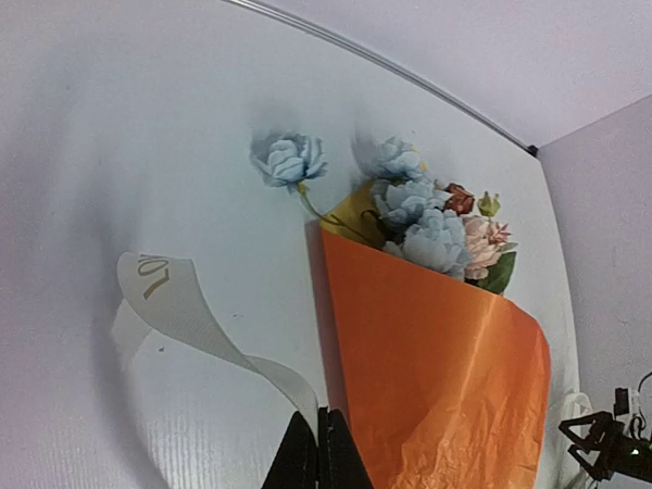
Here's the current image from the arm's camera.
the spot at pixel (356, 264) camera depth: 28.7 cm
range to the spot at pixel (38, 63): 21.8 cm
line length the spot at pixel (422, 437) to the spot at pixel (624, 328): 62.8 cm
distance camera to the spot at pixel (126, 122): 25.7 cm
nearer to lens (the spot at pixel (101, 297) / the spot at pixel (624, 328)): the spot at pixel (101, 297)
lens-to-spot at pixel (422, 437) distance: 24.4 cm
